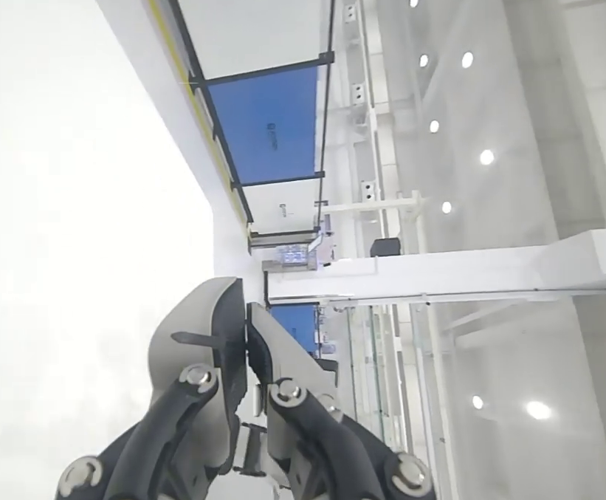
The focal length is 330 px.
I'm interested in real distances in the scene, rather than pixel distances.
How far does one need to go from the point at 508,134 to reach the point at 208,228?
14.411 feet

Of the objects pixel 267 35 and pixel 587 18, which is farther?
pixel 587 18

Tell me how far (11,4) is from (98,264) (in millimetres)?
209

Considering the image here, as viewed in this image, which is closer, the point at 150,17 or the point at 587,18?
the point at 150,17

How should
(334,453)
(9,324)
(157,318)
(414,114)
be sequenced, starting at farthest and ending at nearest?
(414,114)
(157,318)
(9,324)
(334,453)

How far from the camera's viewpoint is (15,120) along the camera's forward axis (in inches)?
8.67

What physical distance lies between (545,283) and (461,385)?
1.734 meters

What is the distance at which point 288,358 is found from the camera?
3.93 inches

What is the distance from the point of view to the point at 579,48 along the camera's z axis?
3821 mm

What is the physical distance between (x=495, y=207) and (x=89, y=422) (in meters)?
4.604

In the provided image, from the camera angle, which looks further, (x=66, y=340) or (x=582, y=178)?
(x=582, y=178)

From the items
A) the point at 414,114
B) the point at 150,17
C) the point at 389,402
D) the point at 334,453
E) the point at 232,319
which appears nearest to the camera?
the point at 334,453

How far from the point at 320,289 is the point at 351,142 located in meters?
2.280

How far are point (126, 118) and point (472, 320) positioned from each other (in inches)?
183.17

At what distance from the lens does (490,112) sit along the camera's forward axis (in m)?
4.452

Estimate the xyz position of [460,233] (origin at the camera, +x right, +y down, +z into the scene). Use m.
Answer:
(1.847, -0.140, 4.589)

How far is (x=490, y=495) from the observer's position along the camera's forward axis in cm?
382.3

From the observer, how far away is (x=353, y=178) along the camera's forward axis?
4812mm

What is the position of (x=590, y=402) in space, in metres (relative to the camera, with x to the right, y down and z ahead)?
(2.400, 1.346, 3.210)

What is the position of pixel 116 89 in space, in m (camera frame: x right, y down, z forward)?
(-0.217, -0.181, 0.366)

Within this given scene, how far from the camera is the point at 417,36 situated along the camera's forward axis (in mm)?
5368

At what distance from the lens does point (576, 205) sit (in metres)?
3.841

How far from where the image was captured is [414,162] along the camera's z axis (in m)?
5.200
